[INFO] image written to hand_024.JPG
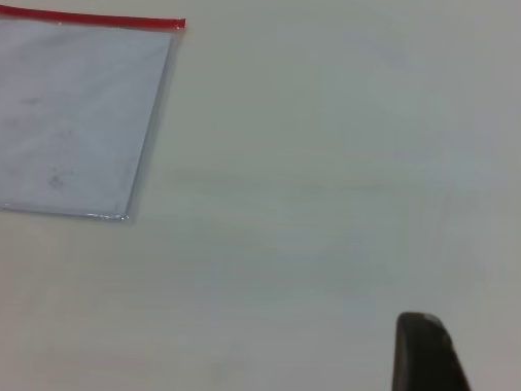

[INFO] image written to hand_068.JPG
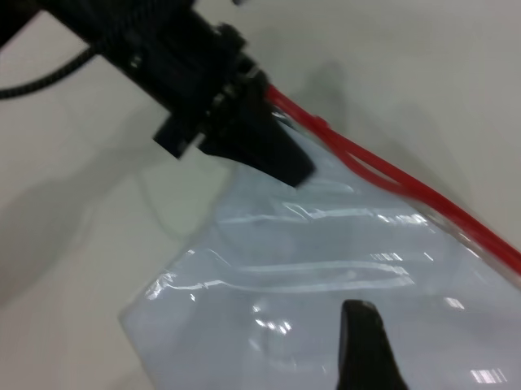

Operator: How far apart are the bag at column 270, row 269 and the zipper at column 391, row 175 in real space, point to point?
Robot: 106 mm
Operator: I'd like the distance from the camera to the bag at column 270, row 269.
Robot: 347 mm
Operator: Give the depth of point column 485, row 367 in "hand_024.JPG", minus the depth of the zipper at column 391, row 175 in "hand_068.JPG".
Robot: 128 mm
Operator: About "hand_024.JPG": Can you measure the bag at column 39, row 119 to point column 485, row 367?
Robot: 431 mm
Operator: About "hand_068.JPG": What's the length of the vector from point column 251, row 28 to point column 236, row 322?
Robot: 277 mm
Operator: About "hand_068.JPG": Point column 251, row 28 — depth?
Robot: 468 mm
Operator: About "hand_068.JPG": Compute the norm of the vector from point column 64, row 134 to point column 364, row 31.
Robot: 310 mm
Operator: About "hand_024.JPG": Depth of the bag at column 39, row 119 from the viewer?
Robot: 577 mm
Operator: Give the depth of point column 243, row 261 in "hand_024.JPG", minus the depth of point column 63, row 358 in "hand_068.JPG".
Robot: 116 mm
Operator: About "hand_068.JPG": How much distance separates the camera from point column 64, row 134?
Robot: 511 mm
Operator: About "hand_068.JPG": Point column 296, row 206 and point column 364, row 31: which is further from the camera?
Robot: Point column 364, row 31
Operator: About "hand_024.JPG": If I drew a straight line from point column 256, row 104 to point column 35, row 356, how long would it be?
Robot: 283 mm
